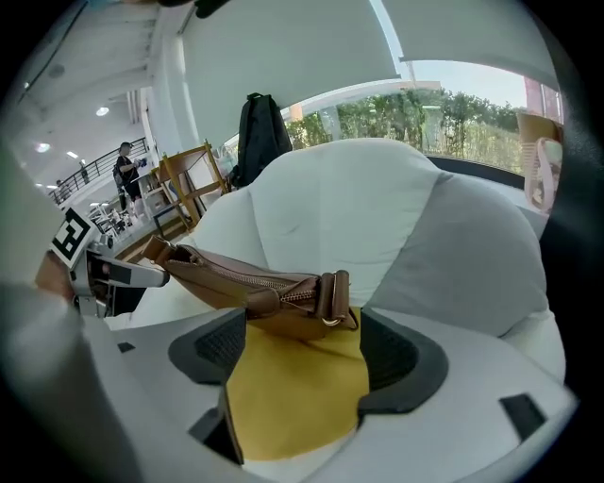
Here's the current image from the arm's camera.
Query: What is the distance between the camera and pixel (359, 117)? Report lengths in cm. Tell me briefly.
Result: From where the picture was taken, pixel (359, 117) is about 65.7 centimetres away.
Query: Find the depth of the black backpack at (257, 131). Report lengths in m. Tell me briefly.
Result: The black backpack at (257, 131) sits 0.605 metres from the camera.
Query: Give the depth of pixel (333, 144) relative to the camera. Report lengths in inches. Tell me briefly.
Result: Looking through the camera, pixel (333, 144) is about 11.7 inches away.
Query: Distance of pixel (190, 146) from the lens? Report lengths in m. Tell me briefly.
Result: In this image, the depth of pixel (190, 146) is roughly 1.114 metres.
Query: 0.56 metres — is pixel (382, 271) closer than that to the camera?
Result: yep
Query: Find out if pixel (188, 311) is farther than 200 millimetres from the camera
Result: yep
